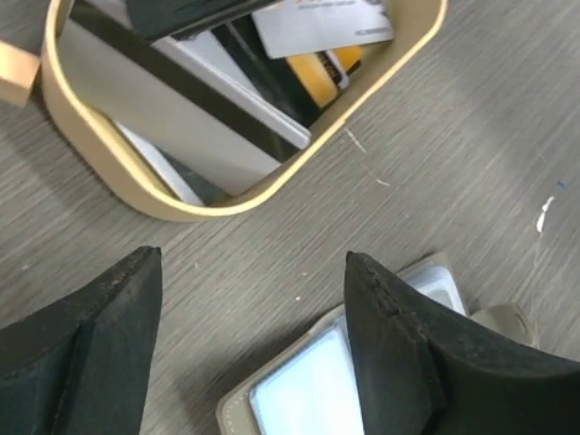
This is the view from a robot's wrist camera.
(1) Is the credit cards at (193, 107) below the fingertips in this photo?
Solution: No.
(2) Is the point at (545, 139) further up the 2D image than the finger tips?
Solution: Yes.
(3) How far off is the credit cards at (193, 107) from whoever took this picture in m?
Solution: Relative to the camera, the credit cards at (193, 107) sits at a depth of 0.191 metres.
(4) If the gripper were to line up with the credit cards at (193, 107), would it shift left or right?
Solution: The side of the gripper that the credit cards at (193, 107) is on is the left.
